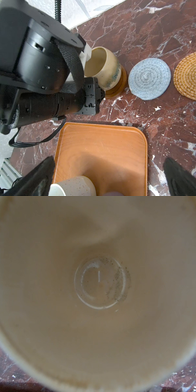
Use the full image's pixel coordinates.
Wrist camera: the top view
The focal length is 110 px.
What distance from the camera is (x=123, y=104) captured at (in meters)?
0.305

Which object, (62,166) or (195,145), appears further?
(62,166)

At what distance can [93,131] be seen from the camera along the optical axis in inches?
13.25

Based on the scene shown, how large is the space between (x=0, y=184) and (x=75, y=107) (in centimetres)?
73.2

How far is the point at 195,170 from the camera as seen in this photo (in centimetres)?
18.0

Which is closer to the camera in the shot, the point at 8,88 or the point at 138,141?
the point at 8,88

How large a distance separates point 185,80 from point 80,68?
232 mm

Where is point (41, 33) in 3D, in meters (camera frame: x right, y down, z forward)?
(-0.044, -0.049, 0.093)

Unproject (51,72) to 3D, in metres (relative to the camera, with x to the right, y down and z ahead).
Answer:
(-0.045, -0.023, 0.112)

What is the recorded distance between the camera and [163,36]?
0.288m

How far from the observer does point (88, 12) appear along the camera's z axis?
55.4 cm

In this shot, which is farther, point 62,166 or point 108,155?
point 62,166

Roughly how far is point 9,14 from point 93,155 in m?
0.312

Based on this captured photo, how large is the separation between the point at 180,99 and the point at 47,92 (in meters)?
0.252

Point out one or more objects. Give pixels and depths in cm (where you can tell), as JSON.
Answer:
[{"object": "cream-yellow cup", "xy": [102, 68]}, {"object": "brown coaster", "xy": [120, 86], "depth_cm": 31.3}]

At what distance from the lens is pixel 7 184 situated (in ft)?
1.851

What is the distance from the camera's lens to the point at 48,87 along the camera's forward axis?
120 millimetres

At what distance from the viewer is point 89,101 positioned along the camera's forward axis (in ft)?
0.671
